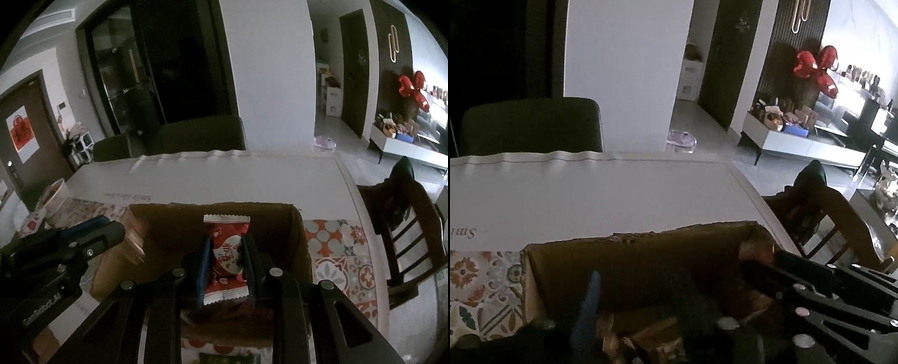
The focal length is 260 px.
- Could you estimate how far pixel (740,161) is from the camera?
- 236 centimeters.
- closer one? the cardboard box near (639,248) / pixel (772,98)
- The cardboard box near (639,248).
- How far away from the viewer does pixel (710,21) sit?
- 300 centimeters.
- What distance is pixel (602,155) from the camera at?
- 59 centimeters.
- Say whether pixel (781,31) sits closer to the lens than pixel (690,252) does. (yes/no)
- No.
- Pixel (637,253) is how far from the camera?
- 22 centimeters.
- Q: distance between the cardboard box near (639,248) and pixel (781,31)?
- 254 centimeters.
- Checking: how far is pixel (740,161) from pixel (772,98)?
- 75 centimeters.
